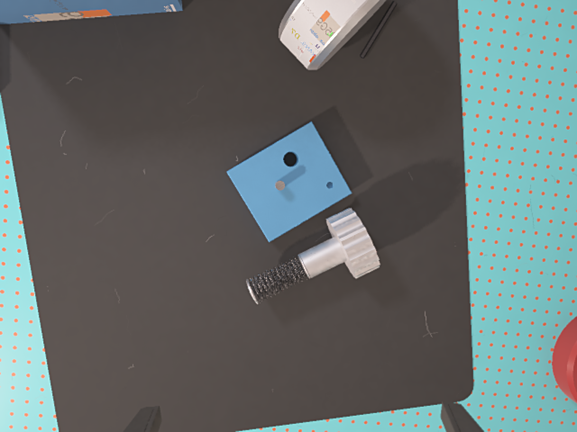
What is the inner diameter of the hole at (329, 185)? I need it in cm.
0.5 cm

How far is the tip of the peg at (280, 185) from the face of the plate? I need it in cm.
1.1 cm

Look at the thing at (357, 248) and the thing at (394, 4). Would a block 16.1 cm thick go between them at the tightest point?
no

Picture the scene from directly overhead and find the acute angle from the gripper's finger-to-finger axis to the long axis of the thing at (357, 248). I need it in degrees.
24°

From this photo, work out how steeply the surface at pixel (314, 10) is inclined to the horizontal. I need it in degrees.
39°

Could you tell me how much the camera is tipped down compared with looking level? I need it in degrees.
82°

